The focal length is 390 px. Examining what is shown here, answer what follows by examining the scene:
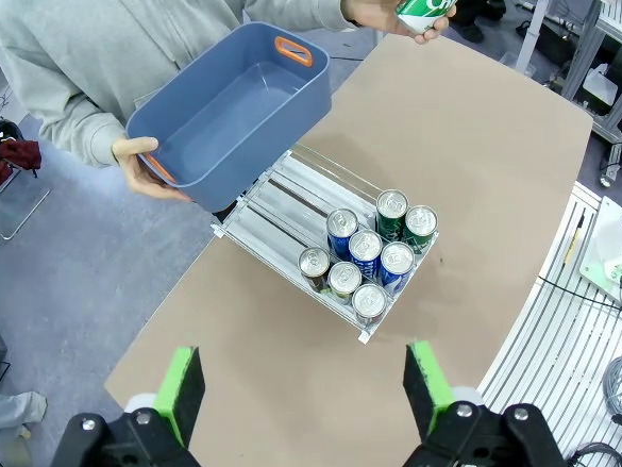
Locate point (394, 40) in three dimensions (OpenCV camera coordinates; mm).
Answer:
(227, -516, 923)

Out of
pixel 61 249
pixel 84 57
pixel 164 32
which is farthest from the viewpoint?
pixel 61 249

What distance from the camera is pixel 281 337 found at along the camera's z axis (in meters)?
0.69

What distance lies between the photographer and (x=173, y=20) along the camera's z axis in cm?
55.8

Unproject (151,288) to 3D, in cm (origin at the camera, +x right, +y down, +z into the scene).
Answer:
(-77.0, 26.8, 172.9)

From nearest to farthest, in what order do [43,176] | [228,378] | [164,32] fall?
[164,32] → [228,378] → [43,176]

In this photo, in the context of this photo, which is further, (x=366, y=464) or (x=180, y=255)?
(x=180, y=255)

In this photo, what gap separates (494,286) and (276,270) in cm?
42.3

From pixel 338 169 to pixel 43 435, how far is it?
2.05 meters

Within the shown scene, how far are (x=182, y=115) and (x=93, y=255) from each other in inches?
63.64

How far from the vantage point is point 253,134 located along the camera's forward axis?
466 millimetres

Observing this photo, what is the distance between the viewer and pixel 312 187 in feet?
2.58

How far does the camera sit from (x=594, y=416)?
2.101 ft

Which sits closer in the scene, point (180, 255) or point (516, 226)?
point (516, 226)

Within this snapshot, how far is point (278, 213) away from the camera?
2.551 ft

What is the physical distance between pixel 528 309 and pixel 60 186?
2.51 m

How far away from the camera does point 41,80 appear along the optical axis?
501 mm

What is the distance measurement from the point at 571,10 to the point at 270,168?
285.2 centimetres

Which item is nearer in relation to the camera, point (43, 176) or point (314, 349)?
point (314, 349)

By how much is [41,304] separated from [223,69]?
1.94m

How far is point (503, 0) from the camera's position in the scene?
2.09 metres

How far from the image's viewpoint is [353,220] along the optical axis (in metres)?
0.60

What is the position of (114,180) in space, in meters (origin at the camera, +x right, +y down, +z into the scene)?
(-1.139, -0.308, 2.006)
